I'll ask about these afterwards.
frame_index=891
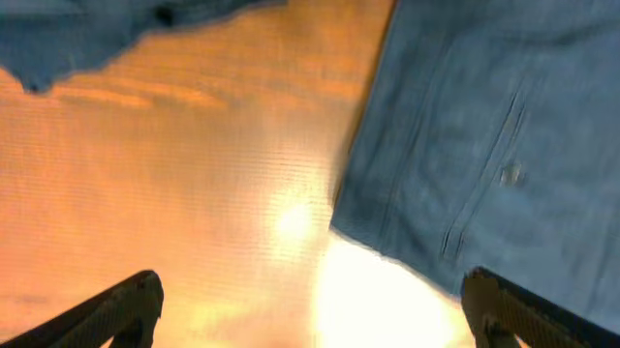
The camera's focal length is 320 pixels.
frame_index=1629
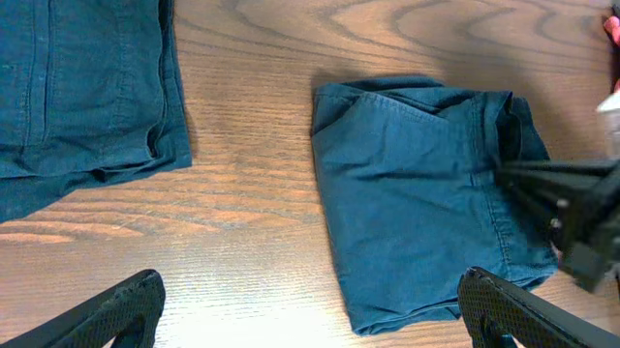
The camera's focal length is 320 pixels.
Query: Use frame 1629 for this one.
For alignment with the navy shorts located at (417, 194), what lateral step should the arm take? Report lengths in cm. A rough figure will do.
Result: Looks like 11 cm to the right.
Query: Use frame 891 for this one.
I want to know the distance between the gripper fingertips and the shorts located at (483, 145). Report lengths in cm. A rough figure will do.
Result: About 19 cm.
